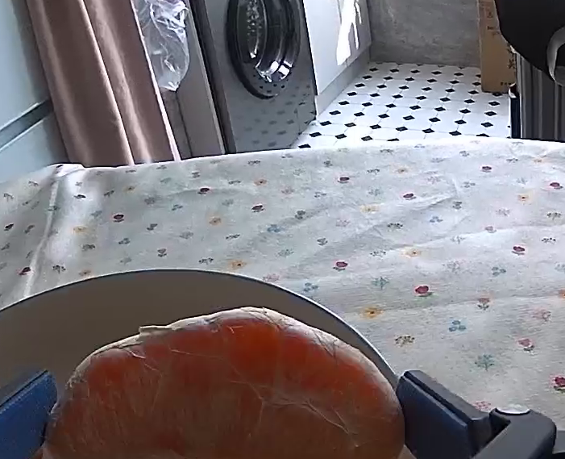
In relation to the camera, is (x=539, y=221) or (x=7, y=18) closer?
(x=539, y=221)

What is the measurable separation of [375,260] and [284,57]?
1.714 meters

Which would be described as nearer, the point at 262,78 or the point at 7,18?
the point at 7,18

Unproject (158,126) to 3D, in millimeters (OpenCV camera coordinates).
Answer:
(-277, -233, 1319)

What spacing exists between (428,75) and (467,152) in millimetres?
2239

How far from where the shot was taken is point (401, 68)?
8.417 feet

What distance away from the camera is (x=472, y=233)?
0.982 feet

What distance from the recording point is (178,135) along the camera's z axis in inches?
61.16

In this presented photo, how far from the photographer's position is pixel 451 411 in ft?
0.349

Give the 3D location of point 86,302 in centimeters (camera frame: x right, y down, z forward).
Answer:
(-8.1, 3.0, 23.8)

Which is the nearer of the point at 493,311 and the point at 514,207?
the point at 493,311

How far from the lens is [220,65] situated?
63.20 inches

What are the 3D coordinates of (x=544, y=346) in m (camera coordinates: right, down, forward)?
(0.107, 0.047, 0.226)

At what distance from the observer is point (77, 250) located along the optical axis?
0.341 metres

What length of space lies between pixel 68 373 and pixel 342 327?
114mm

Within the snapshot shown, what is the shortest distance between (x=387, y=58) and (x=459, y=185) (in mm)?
2472

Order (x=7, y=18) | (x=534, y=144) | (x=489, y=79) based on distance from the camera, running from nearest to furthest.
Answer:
1. (x=534, y=144)
2. (x=7, y=18)
3. (x=489, y=79)

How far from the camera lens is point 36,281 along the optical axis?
31.4 centimetres

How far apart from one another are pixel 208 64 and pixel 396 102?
94.3 centimetres

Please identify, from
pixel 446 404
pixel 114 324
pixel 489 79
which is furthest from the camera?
pixel 489 79

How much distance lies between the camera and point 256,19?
1.735 m

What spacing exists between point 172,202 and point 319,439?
27.9 cm

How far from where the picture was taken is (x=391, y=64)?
102.20 inches
